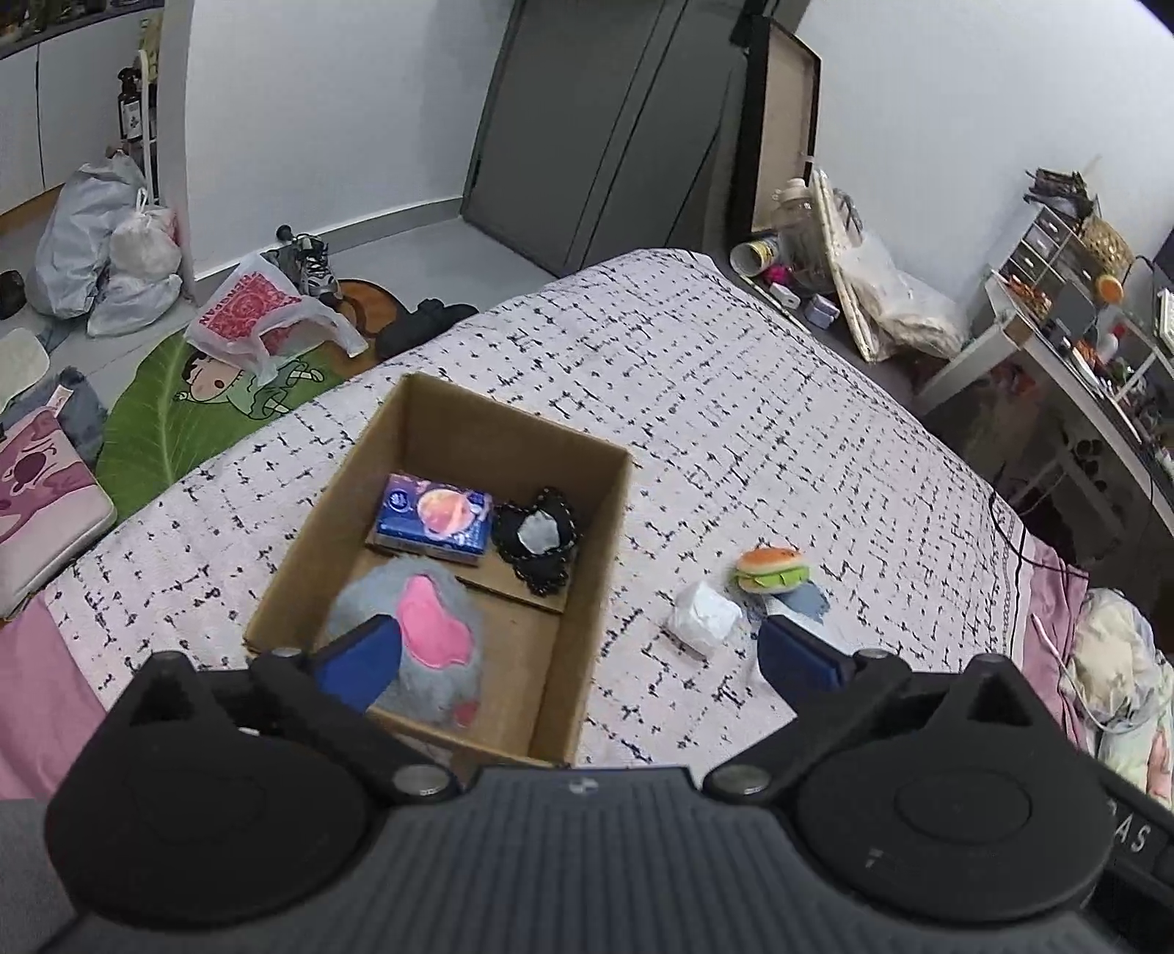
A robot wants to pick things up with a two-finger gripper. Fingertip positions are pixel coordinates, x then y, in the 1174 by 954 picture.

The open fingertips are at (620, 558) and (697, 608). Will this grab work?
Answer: No

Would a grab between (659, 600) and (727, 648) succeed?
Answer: Yes

